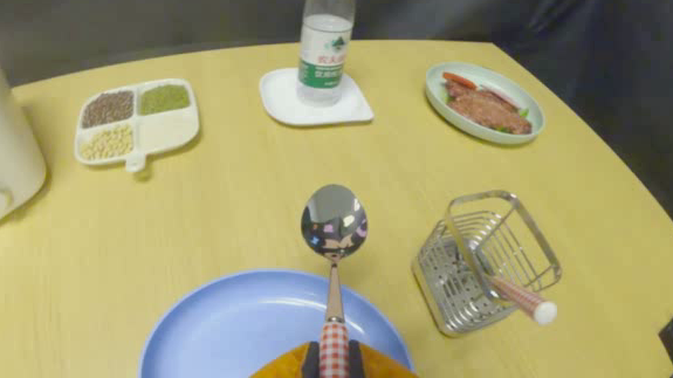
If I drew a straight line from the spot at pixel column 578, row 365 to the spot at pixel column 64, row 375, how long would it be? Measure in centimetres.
47.2 cm

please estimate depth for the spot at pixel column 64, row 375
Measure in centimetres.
22.2 cm

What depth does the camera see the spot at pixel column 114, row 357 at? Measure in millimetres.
247 mm

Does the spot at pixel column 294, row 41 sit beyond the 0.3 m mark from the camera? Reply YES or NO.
YES

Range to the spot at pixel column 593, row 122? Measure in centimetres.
88.0 cm

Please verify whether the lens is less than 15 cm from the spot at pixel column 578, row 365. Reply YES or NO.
NO

